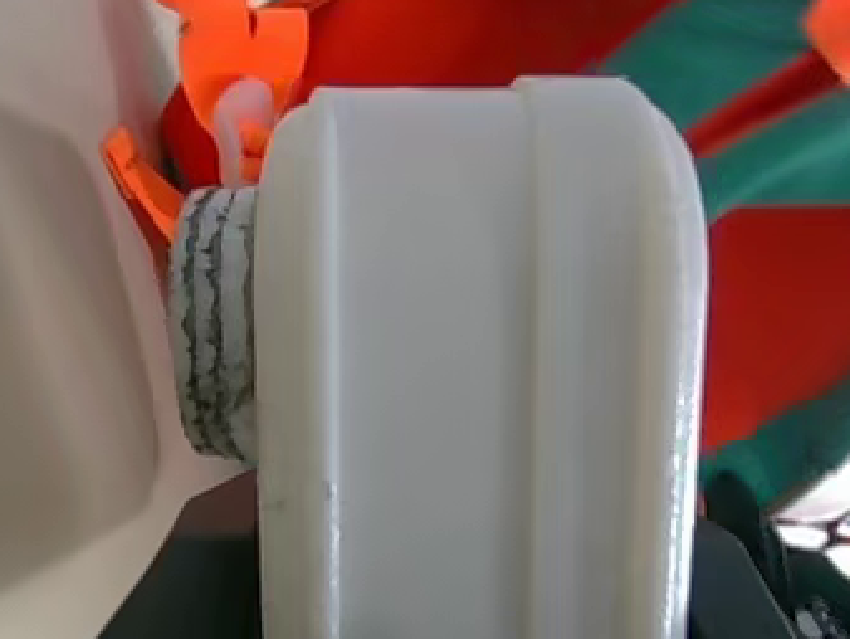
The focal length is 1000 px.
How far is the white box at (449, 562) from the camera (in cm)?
6.3
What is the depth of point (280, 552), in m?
0.06
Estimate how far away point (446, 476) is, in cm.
6.3
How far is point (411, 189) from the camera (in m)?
0.06
